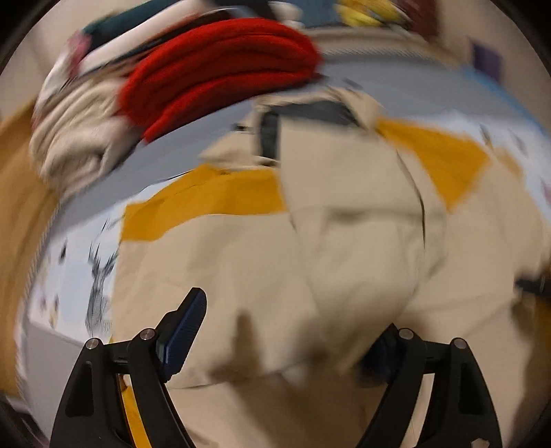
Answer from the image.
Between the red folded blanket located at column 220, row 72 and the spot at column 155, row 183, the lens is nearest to the spot at column 155, row 183.
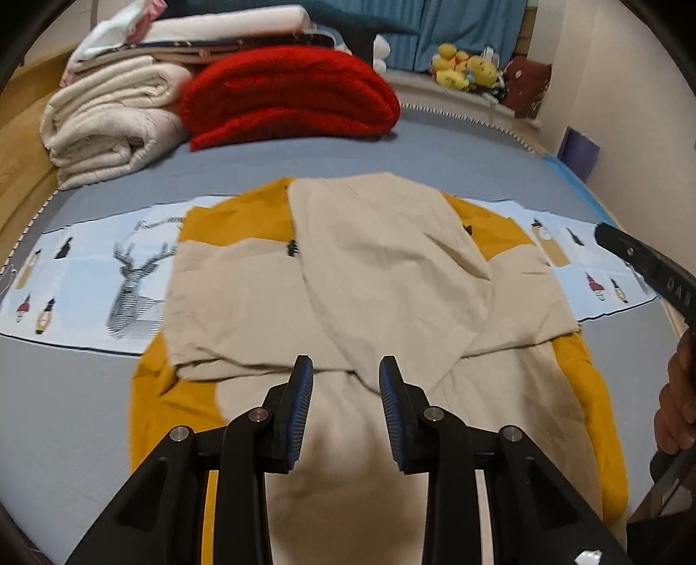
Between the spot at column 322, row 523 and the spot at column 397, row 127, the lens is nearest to the spot at column 322, row 523.
